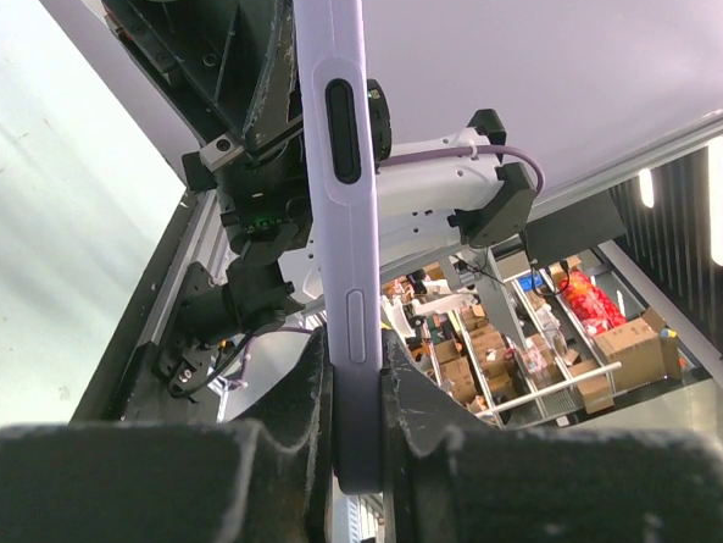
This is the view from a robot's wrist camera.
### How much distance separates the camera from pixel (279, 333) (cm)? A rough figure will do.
About 82 cm

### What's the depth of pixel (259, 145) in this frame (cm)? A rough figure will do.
About 21 cm

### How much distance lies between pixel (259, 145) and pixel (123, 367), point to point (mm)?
About 351 mm

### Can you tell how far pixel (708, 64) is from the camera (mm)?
About 778 mm

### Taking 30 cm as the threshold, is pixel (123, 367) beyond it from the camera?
Yes

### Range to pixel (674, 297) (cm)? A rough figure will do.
About 473 cm

